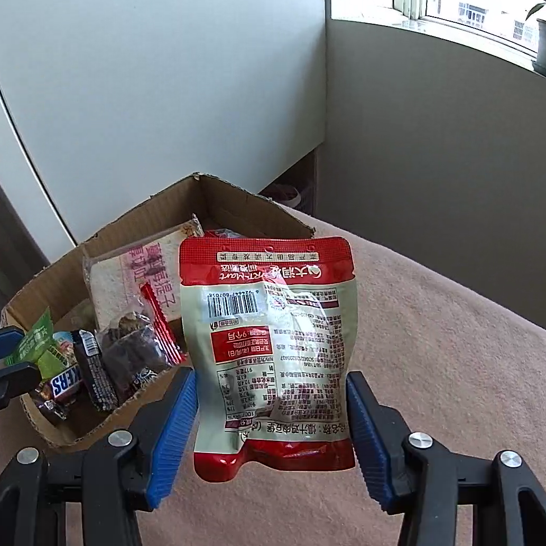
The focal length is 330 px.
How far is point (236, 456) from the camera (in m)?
0.101
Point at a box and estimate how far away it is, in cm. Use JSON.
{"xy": [216, 201], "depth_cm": 33.5}
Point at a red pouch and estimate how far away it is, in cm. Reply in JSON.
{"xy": [269, 311], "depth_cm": 12.2}
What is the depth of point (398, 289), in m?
0.288
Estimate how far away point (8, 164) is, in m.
0.214
